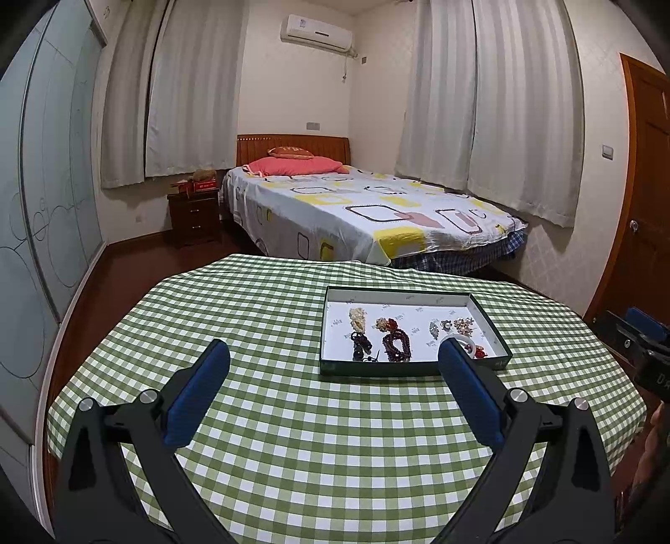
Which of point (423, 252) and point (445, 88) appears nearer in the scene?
point (423, 252)

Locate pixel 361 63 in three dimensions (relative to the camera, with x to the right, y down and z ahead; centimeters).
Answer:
(31.5, -249.1, 235.6)

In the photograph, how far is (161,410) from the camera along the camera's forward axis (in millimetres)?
61

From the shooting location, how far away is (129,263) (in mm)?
1656

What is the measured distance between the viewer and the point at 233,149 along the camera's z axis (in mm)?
2120

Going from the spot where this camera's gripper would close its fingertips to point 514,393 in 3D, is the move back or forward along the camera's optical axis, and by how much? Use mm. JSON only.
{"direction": "back", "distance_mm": 65}

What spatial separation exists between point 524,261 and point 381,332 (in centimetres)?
170.4

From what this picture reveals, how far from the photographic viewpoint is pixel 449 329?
468mm

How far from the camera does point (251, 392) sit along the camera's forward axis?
323mm

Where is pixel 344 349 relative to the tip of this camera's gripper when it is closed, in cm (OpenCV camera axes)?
(1.5, 9.6, 28.5)

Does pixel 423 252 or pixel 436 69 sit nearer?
pixel 423 252

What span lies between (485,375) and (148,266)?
7.171ft

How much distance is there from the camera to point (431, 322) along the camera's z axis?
1.606ft

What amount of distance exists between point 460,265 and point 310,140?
2.259 metres

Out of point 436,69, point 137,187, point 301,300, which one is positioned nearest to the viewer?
point 301,300

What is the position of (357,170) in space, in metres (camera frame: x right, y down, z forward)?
(0.246, -1.089, 2.676)

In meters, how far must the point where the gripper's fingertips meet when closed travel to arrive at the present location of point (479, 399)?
0.078

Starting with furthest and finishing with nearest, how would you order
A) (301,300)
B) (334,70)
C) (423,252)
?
1. (334,70)
2. (423,252)
3. (301,300)

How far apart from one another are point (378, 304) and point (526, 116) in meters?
1.740

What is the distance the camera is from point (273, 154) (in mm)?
2257

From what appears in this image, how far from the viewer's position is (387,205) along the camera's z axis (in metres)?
1.144

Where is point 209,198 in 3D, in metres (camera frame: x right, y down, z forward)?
(-1.072, -0.620, 1.966)

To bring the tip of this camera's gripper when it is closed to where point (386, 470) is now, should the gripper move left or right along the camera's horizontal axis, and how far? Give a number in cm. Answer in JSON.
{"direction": "right", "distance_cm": 6.0}

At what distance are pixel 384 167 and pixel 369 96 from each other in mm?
896

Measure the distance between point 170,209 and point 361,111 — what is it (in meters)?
2.300

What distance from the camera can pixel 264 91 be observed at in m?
2.136

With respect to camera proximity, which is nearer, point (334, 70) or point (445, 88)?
point (445, 88)
